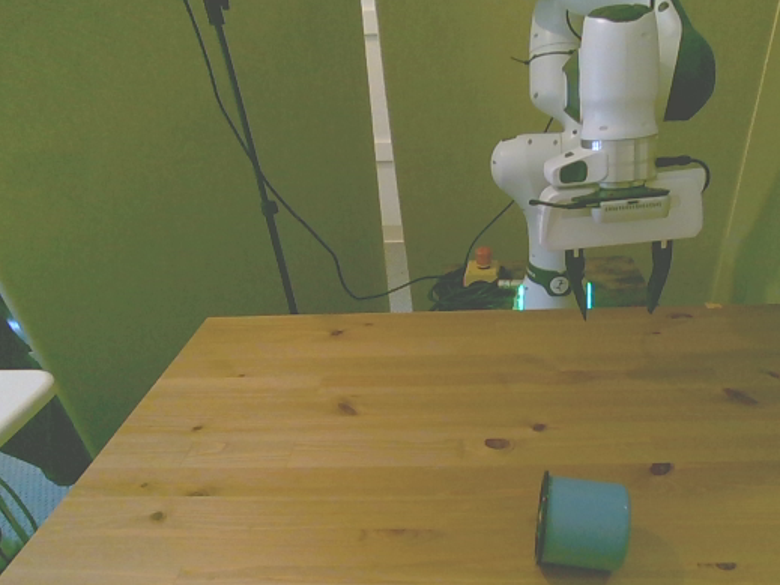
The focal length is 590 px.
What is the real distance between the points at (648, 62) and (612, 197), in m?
0.142
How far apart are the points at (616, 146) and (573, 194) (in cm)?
7.0
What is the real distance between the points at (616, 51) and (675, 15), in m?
0.195
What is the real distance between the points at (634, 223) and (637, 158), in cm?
8.2
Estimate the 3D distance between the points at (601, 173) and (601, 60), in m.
0.113
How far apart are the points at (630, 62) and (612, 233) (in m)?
0.187
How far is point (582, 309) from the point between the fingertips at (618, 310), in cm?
5.1
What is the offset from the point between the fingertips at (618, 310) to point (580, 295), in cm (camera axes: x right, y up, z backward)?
-5.3, 1.8, 2.1
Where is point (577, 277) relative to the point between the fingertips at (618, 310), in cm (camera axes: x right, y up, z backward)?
-5.9, 3.9, 3.1
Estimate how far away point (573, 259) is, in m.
0.733
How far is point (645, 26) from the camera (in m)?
0.599
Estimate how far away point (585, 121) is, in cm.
66.6
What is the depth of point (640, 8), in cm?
61.0
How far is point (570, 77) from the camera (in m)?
0.682
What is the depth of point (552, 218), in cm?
70.2
